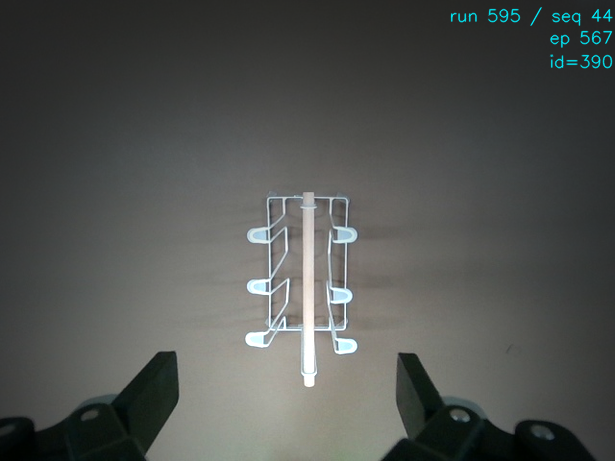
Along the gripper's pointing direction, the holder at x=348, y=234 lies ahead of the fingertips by 14 in.
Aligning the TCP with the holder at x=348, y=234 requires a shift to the right.
